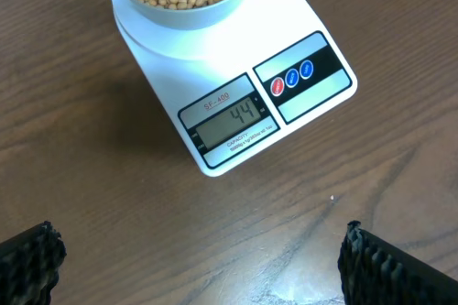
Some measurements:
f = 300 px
**Question:** I need to line up with the scale near <248, 75>. How far sideways in centimeters? Round it. Number only. Positive means right.
**Answer:** 4

**Question:** As viewed from the wrist camera, by how much is the bowl near <199, 17> above or below the gripper's line in centimeters? Round it. Number only. Count down as positive.
**Answer:** -6

**Question:** How far forward until the jaws are level with the scale near <248, 75> in centimeters? Round it. Number only.
**Answer:** 17

